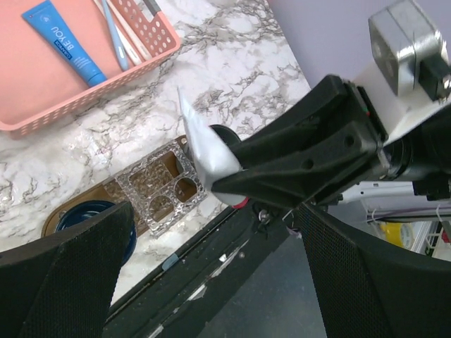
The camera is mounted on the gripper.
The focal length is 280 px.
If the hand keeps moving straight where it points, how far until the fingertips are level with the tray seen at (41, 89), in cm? Roughly 27.0 cm ahead of the tips.
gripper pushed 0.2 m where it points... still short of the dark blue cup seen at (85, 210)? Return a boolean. False
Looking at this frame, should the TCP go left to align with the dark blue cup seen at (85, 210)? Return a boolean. True
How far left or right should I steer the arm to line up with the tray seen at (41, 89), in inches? Approximately 10.5 in left.
